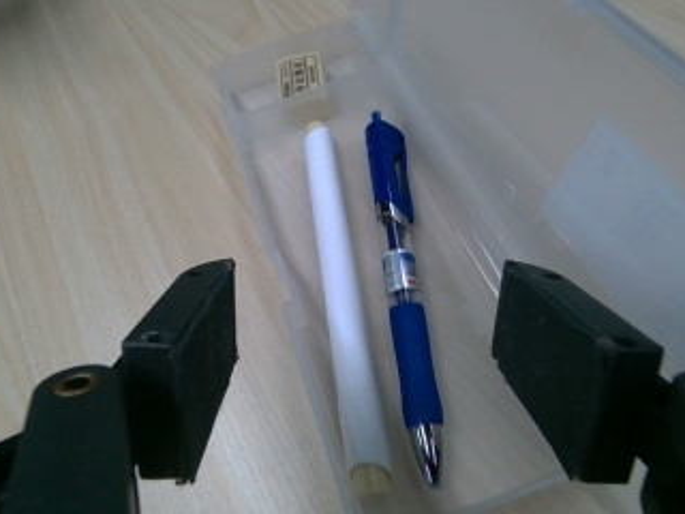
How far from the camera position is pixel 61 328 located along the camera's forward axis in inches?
7.09

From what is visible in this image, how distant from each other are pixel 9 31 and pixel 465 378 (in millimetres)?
370

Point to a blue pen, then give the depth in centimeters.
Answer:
[401, 281], 15.8 centimeters

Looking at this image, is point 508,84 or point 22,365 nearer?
point 508,84

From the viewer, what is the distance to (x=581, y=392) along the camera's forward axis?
2.89 inches

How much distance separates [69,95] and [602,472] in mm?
301

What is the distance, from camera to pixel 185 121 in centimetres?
23.4

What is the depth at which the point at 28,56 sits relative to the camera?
289mm

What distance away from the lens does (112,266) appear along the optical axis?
7.58 inches

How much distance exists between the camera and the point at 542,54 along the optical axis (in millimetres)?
120

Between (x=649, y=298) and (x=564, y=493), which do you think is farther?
(x=564, y=493)

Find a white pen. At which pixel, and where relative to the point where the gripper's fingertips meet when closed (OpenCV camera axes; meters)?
(339, 290), offset (-0.005, 0.005, 0.047)

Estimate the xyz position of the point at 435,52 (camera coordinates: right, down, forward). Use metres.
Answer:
(0.034, -0.075, 0.172)

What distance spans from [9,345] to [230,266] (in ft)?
0.47

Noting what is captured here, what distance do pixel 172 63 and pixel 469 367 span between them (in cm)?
23.0

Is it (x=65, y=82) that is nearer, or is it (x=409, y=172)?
(x=409, y=172)

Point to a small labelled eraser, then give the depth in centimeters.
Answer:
[302,80], 21.9 centimeters

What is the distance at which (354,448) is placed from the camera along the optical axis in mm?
133

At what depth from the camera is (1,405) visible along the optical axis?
0.545ft

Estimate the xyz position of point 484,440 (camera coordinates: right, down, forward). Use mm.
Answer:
(42, 55, 141)

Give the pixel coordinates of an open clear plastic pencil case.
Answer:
(534, 161)
